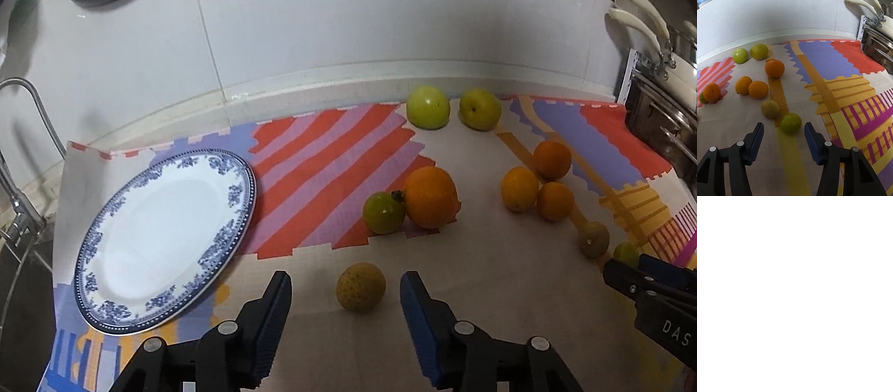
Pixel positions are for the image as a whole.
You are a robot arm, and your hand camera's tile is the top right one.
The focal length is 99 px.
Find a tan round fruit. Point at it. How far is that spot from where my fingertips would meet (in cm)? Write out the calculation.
Where the fingertips would meet: at (784, 125), depth: about 12.9 cm
Tan round fruit: at (770, 109), depth: about 13.7 cm
Ahead = object depth - fingertip depth = 13.7 - 12.9 = 0.8 cm
Right of the fingertips: about -2.0 cm
Down from the fingertips: about -2.1 cm
Distance = sqrt(ahead^2 + right^2 + down^2) = sqrt(0.8^2 + (-2.0)^2 + (-2.1)^2) = 3.0 cm
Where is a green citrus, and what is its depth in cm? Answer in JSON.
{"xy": [790, 123], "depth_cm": 12.1}
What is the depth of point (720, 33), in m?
0.224
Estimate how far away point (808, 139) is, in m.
0.094
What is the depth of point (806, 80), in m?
0.196
